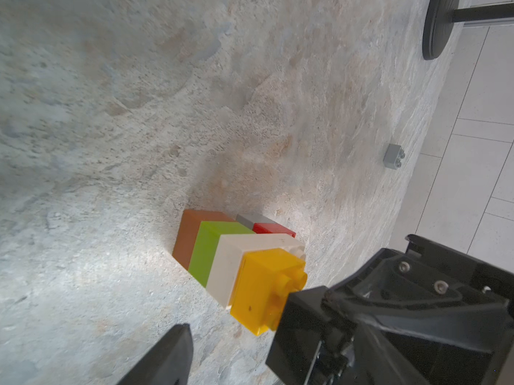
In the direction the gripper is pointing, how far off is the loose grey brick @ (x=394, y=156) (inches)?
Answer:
13in
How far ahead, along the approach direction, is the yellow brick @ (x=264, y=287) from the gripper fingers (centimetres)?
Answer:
2cm
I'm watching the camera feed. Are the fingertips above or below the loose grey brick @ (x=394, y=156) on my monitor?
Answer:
below
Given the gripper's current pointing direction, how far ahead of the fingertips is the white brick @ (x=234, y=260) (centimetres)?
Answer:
3cm
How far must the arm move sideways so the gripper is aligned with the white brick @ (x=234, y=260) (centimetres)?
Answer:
left: 2cm
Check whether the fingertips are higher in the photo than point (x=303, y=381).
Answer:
yes
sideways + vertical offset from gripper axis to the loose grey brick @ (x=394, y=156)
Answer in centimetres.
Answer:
right: 20cm, then down: 4cm
